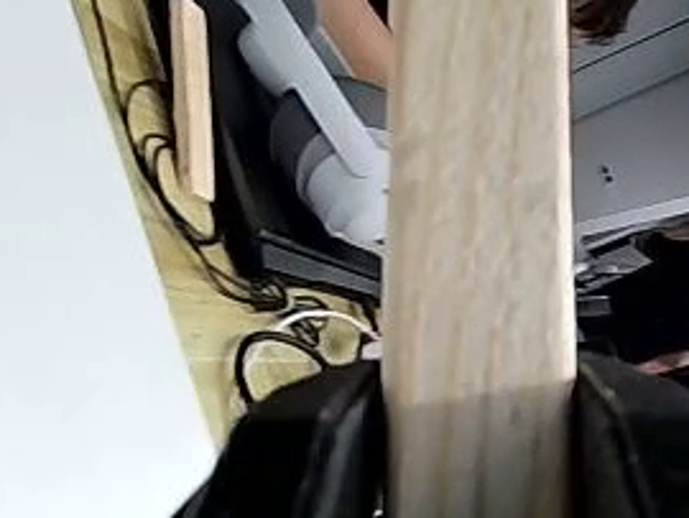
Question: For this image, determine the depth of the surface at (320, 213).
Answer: 0.590 metres

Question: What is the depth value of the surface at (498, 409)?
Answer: 0.081 metres

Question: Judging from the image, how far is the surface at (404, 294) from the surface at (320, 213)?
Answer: 0.504 metres

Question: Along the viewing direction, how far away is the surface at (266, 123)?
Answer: 0.644 metres

